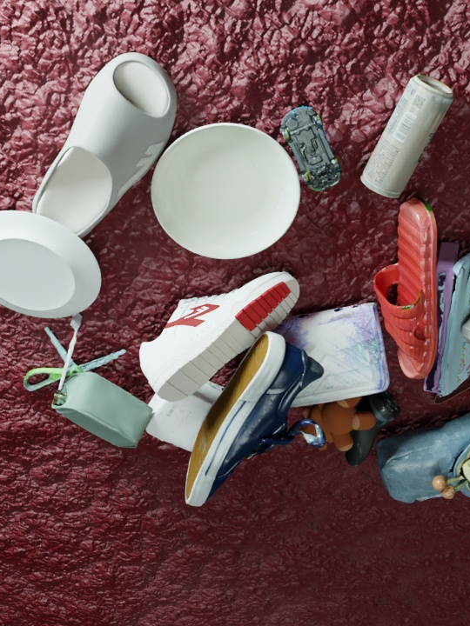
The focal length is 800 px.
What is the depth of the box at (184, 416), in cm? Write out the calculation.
Opposite edges: (210, 381), (176, 446)
Real size across the line of sight ≈ 11.0 cm
Size in pixels = √((210 - 176)² + (446 - 381)²) = 73 px
Distance = focal length × real size / size in pixels = 800 × 11.0 / 73 = 120.5 cm
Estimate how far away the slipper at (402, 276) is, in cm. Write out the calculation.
Opposite edges: (408, 199), (410, 378)
Real size across the line of sight ≈ 23.1 cm
Size in pixels = √((410 - 408)² + (378 - 199)²) = 179 px
Distance = focal length × real size / size in pixels = 800 × 23.1 / 179 = 103.2 cm
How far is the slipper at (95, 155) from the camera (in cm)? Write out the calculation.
Opposite edges: (153, 61), (69, 229)
Real size across the line of sight ≈ 22.4 cm
Size in pixels = √((153 - 69)² + (229 - 61)²) = 188 px
Distance = focal length × real size / size in pixels = 800 × 22.4 / 188 = 95.3 cm
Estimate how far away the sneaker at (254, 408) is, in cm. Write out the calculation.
Opposite edges: (301, 348), (196, 506)
Real size across the line of sight ≈ 25.9 cm
Size in pixels = √((301 - 196)² + (506 - 348)²) = 190 px
Distance = focal length × real size / size in pixels = 800 × 25.9 / 190 = 109.1 cm
